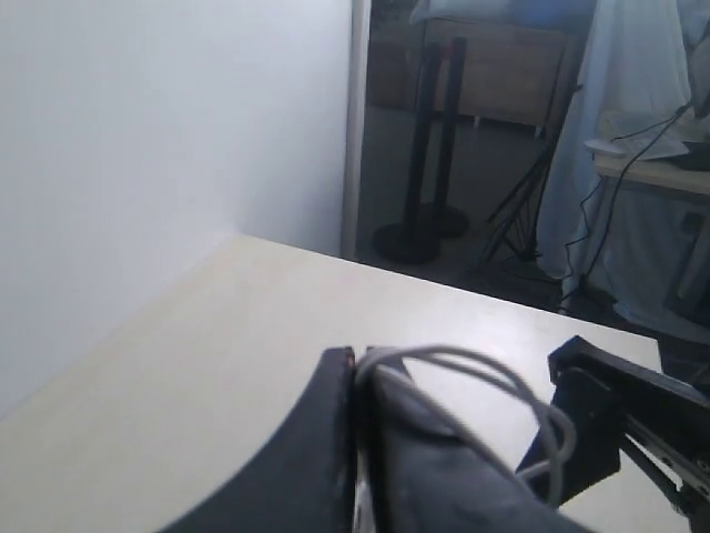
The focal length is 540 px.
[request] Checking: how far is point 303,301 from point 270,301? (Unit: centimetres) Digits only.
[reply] 5.0
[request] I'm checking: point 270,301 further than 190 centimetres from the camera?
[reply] Nope
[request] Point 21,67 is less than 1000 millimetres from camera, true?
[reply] Yep
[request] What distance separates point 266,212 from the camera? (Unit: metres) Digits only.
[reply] 1.114
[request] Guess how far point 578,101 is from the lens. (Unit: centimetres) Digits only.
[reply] 209.3
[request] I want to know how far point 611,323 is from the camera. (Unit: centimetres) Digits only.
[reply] 198.4
